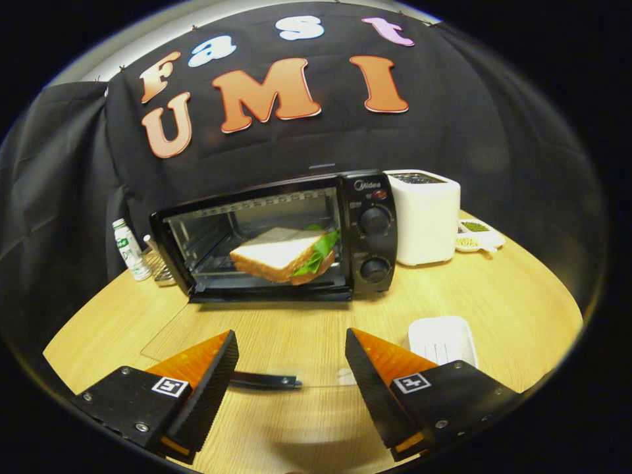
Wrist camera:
What is the distance between the camera and the open black toaster oven at [368, 237] in inches? 9.6 in
Depth estimate for the white-bread lettuce sandwich at [283, 253], please. Measure in inches. 9.3 in
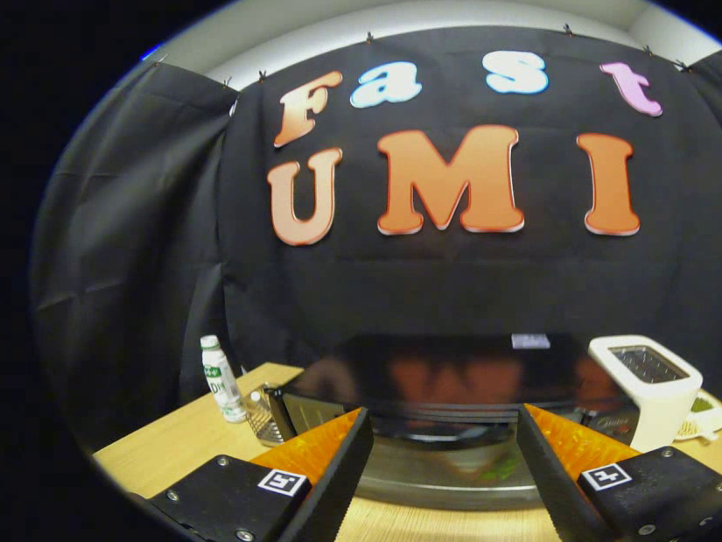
What is the distance between the camera and the point at [325, 416] in inches? 8.3 in
Depth estimate for the green label at [213, 373], please. Measure in inches. 16.7 in
